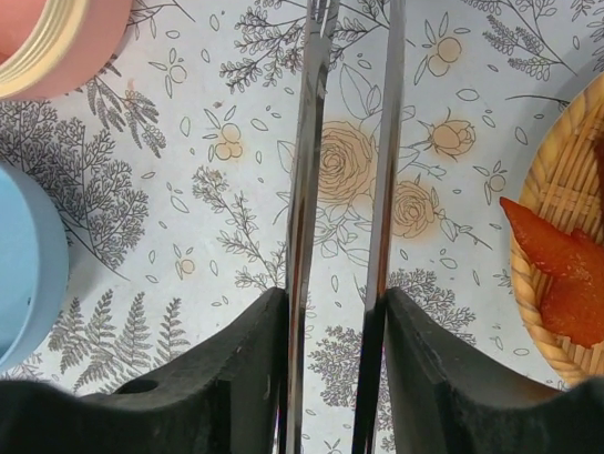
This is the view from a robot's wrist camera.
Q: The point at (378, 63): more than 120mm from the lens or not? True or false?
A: true
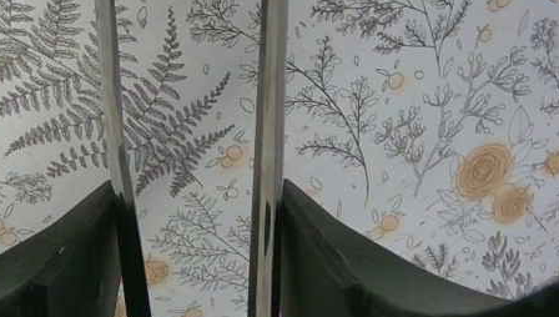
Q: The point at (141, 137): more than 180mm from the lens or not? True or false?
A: true
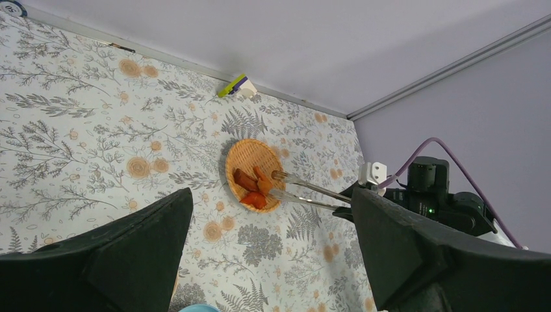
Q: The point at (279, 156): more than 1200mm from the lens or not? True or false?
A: false
